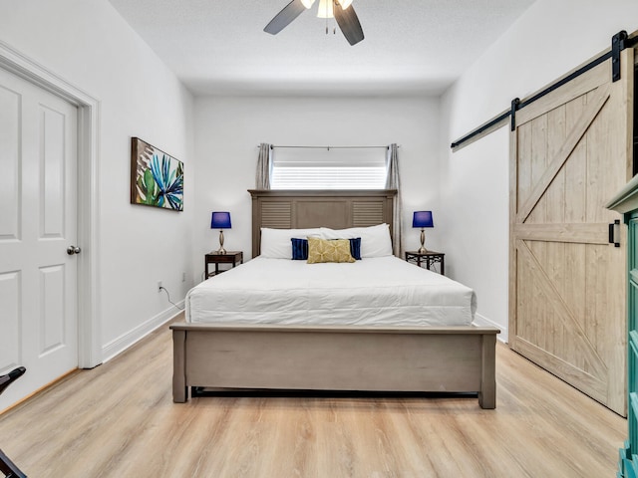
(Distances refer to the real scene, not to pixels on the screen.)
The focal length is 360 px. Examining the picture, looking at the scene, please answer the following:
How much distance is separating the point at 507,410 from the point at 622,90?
75.1 inches

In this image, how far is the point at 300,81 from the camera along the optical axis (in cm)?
427

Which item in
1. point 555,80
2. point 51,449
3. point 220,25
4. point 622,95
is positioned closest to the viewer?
point 51,449

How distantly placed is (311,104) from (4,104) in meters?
3.45

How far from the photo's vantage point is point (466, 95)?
4.02m

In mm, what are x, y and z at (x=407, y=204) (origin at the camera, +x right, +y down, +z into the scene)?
(1209, -471, 4871)

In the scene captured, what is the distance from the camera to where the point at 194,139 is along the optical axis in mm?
4797

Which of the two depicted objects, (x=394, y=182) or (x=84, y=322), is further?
(x=394, y=182)

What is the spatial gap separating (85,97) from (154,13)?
0.99 metres

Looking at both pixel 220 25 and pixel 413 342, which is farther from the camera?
pixel 220 25

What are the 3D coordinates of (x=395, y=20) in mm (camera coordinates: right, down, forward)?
(649, -1864, 3027)

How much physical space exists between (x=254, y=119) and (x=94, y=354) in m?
3.39

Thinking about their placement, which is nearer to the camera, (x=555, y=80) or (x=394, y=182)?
(x=555, y=80)

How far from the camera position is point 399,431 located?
179 cm

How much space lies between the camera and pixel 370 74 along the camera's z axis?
4.06m

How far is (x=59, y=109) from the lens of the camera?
7.80ft

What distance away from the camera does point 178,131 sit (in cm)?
425

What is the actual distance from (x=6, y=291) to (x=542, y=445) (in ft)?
9.54

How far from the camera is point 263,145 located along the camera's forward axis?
4734 millimetres

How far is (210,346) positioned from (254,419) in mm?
470

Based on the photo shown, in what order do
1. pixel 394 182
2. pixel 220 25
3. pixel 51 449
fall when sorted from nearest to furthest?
pixel 51 449 → pixel 220 25 → pixel 394 182

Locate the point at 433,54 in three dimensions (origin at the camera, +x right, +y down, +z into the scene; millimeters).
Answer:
(1164, -1886, 3625)

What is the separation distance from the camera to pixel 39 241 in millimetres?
2219
